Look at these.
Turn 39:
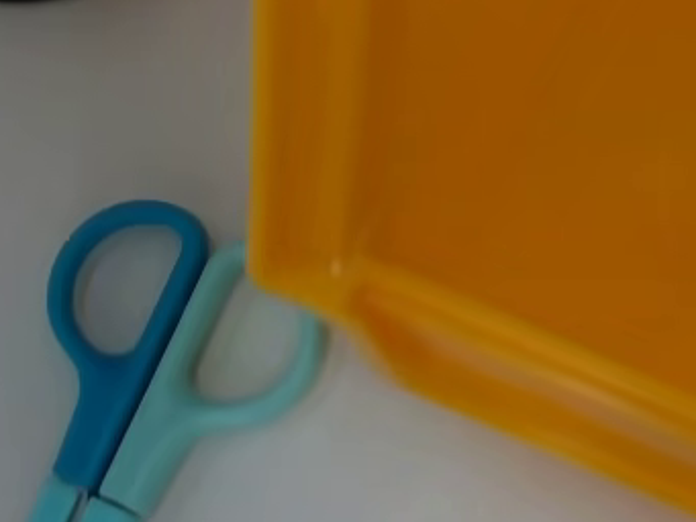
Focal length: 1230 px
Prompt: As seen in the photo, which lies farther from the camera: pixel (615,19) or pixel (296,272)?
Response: pixel (615,19)

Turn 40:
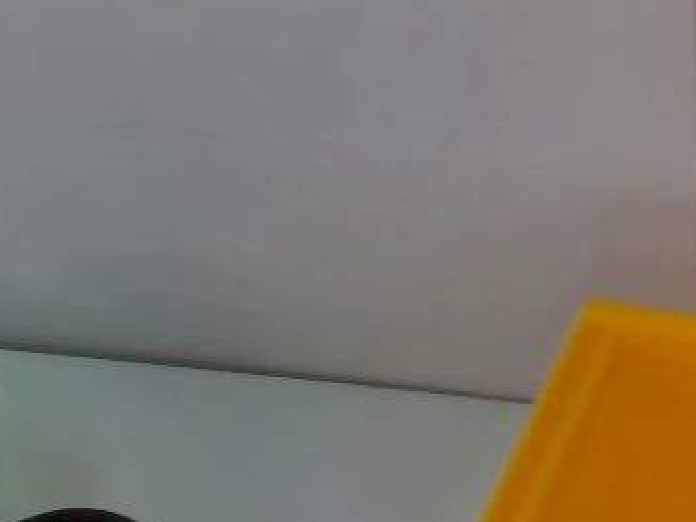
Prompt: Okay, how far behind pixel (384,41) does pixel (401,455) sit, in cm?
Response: 9.6

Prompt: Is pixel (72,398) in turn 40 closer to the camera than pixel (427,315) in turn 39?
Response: nope

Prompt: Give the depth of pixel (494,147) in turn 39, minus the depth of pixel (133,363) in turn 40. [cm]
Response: -34.0

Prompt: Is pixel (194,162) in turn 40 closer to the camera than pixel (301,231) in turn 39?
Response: nope

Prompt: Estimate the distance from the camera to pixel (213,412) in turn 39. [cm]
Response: 21.5

